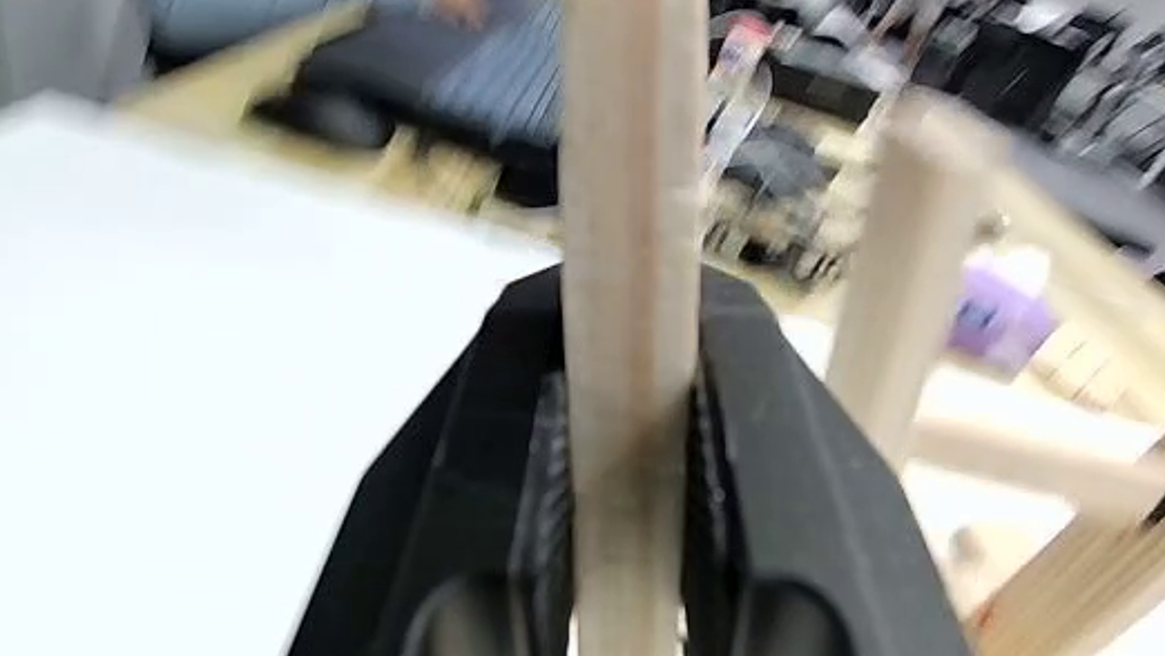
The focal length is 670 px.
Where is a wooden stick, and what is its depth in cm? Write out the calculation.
Position in the image: (632, 155)
Edge pixels: (564, 367), (694, 369)
Apparent size = √((694 - 564)² + (369 - 367)²) = 130 px
Real size ≈ 1.3 cm
Distance from the camera = focal length × real size / apparent size = 670 × 1.3 / 130 = 6.7 cm
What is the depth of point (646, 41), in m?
0.061
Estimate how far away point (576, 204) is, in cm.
6.4
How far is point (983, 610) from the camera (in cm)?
30.2
